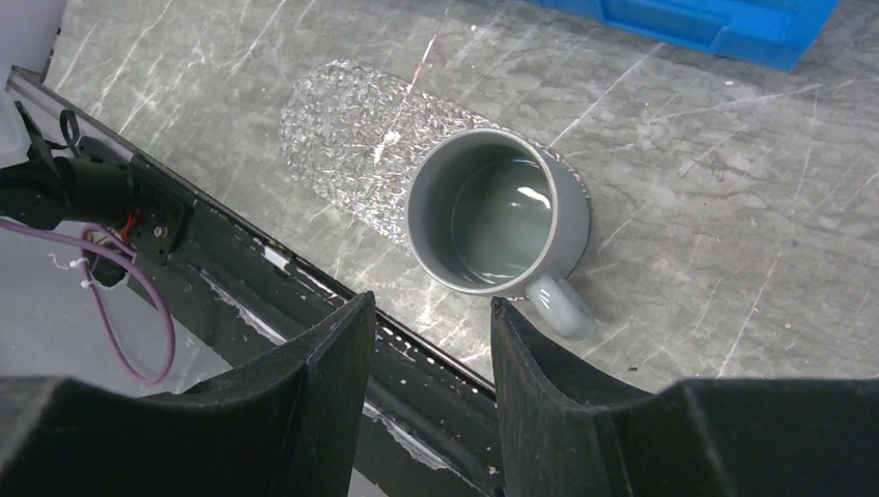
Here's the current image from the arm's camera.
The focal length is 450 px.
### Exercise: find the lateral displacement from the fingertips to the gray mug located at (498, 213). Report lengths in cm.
My estimate is 4.1 cm right.

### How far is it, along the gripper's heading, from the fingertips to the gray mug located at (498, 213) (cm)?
Roughly 14.4 cm.

